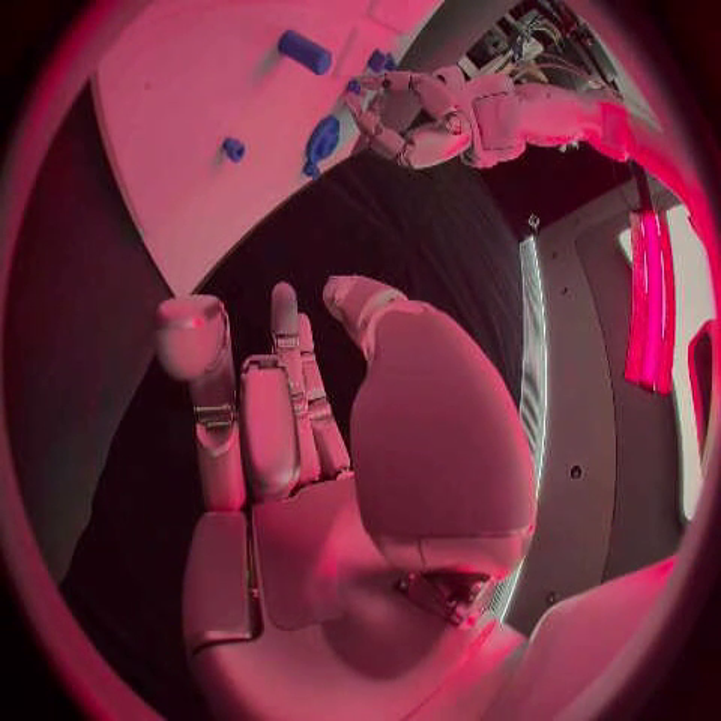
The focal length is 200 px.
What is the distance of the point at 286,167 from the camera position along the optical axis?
202 millimetres

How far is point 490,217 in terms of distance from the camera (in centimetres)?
157.8

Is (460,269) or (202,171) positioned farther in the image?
(460,269)

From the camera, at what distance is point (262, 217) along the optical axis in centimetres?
23.4

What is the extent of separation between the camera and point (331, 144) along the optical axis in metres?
0.217

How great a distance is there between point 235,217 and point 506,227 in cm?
292.9

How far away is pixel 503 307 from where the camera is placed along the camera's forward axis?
1.472m

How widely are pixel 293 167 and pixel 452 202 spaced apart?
134.6 centimetres

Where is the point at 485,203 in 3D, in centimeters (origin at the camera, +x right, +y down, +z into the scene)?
(133.5, -127.9, 156.7)

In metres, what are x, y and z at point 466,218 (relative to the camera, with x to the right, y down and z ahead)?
(0.823, -0.838, 1.222)

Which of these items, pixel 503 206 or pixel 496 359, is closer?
pixel 496 359

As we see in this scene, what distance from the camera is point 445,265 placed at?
0.981 metres

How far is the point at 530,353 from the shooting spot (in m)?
1.700

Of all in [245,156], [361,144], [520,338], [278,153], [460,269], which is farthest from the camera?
[520,338]

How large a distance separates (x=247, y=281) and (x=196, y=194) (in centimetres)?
13.1

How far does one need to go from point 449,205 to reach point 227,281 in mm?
1382

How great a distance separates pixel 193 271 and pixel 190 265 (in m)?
0.011

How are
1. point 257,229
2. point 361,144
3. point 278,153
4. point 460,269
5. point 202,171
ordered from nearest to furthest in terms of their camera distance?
point 202,171
point 278,153
point 257,229
point 361,144
point 460,269

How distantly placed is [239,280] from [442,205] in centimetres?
125.1

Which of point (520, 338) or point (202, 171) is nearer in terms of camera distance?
point (202, 171)

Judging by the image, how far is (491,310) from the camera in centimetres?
130.8

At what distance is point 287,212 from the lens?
0.899ft

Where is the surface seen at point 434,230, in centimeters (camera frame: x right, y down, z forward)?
(43.1, -56.1, 95.9)
